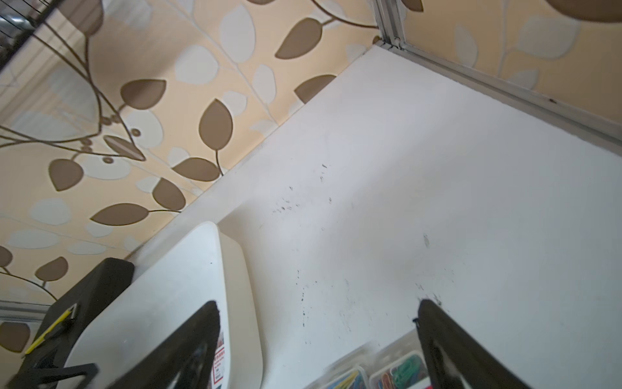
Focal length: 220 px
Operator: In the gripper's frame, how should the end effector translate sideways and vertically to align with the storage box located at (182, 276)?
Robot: left by 23.3 cm, then down by 20.2 cm
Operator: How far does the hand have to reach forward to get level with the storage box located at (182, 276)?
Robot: 20.9 cm
